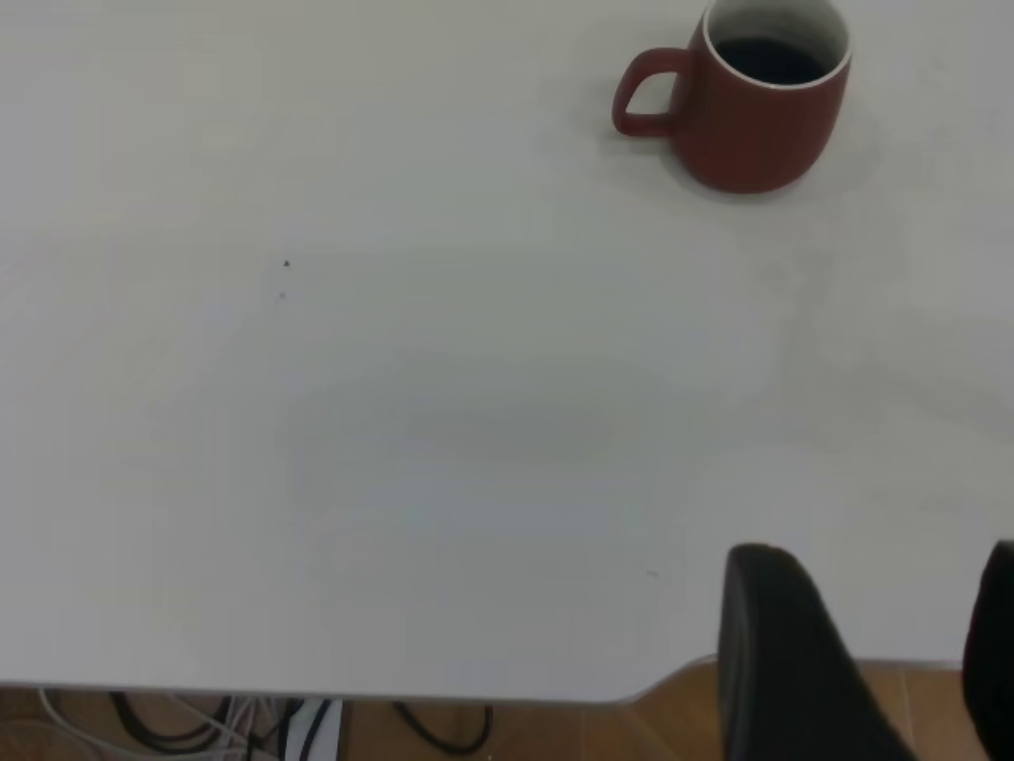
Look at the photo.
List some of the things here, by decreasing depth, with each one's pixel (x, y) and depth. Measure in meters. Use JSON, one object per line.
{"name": "black cable", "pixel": [149, 739], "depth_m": 1.419}
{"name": "dark red mug", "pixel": [734, 132], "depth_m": 0.529}

